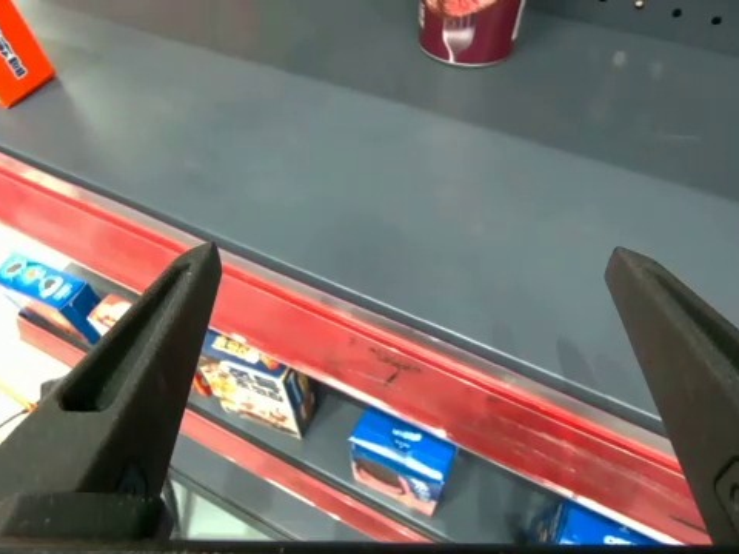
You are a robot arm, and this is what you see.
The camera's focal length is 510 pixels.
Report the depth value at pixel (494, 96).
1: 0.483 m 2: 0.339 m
2
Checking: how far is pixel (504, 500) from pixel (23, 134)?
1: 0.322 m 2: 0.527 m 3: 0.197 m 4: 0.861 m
2
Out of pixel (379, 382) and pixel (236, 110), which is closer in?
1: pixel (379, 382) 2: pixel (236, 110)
1
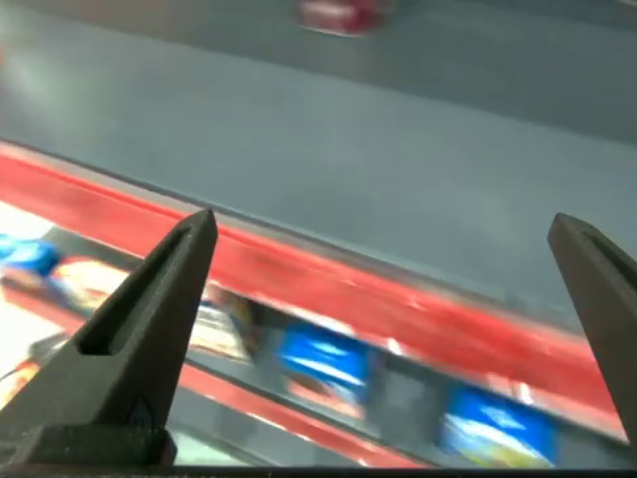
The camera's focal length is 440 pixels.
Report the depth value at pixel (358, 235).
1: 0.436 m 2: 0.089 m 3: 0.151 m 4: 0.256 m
4
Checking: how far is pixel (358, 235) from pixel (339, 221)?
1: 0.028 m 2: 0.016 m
2
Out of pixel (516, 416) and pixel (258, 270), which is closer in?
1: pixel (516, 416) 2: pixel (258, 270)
2
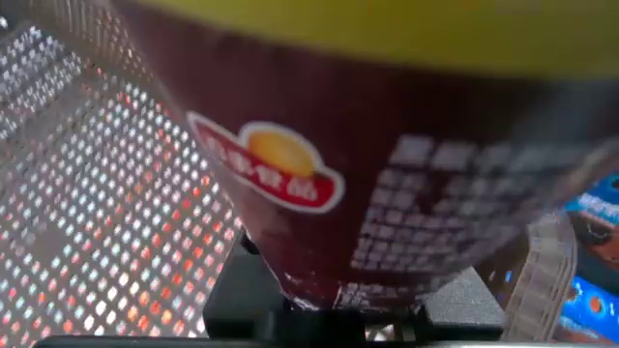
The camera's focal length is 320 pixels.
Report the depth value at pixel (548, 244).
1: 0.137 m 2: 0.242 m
1
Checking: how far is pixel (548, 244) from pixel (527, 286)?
0.021 m
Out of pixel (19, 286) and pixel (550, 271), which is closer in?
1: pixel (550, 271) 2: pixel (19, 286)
1
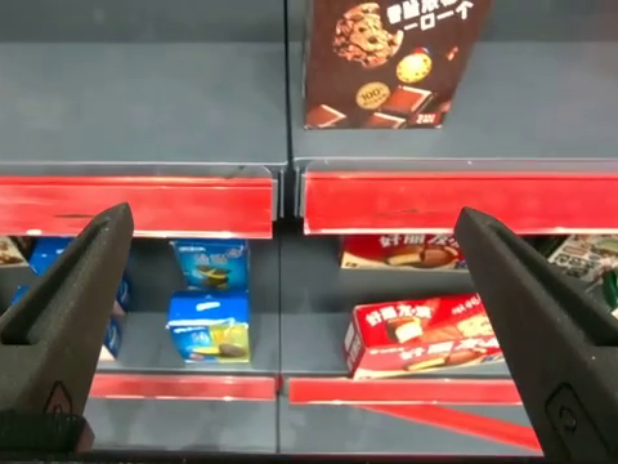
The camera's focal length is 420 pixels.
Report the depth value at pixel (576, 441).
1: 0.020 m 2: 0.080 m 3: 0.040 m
2
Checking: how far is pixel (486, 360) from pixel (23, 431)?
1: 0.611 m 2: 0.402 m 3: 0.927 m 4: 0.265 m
1
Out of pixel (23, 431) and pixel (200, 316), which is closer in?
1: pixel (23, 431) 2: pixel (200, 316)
1
